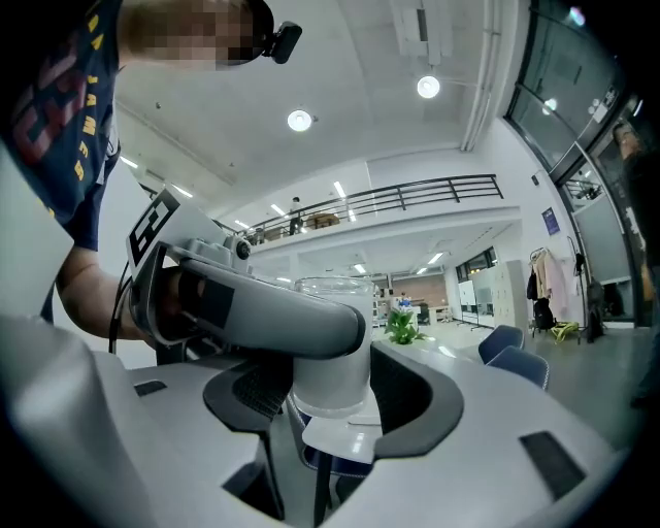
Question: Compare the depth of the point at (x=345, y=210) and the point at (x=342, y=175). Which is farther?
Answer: The point at (x=342, y=175), by depth.

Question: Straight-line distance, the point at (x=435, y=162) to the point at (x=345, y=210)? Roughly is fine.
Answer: 9 ft or so.

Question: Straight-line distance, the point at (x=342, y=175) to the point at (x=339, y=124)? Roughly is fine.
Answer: Around 6 ft, point to point.

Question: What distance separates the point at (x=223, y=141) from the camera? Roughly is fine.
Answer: 11 ft.

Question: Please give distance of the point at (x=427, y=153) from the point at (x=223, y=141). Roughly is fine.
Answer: The distance is about 20 ft.

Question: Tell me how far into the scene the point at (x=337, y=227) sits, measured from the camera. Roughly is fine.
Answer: The depth is 11 ft.

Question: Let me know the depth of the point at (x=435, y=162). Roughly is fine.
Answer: 11 ft or so.

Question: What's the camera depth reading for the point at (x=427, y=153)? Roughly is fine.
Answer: I'd say 11 ft.

